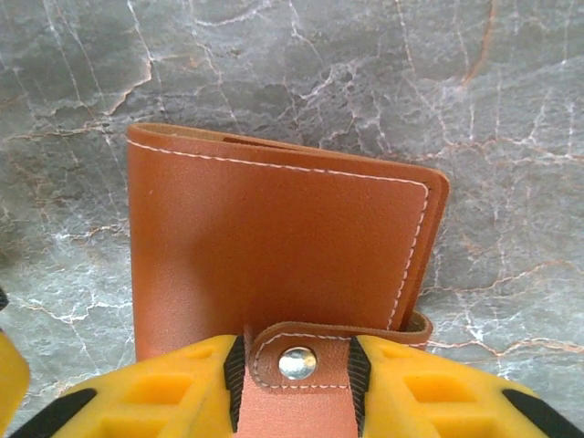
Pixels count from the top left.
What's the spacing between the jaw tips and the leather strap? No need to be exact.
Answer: 0.01m
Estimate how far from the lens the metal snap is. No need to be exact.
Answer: 0.09m
